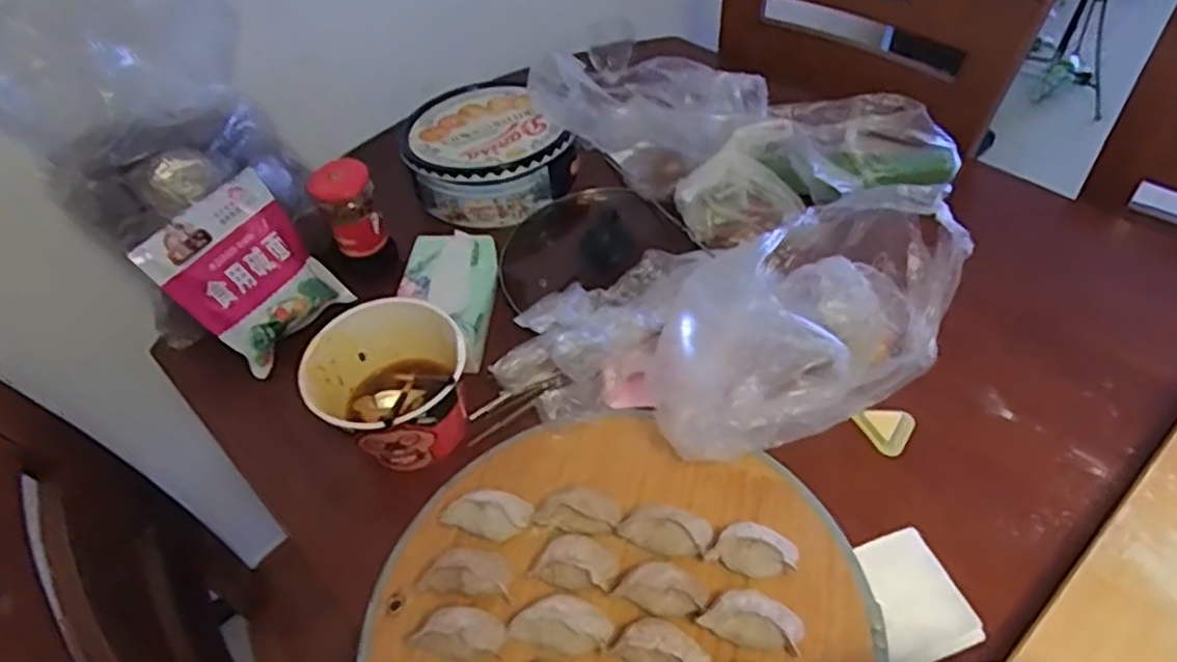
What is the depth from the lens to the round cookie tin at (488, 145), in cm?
93.8
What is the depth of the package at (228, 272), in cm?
77.7
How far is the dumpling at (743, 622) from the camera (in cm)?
55.4
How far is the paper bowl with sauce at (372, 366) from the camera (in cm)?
69.2
